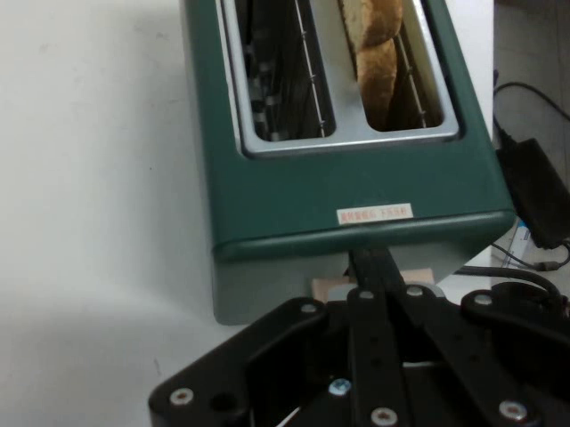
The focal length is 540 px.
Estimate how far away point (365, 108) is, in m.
0.242
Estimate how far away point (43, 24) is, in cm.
41.4
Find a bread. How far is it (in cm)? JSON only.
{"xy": [377, 62], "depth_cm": 22.5}
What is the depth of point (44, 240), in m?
0.355
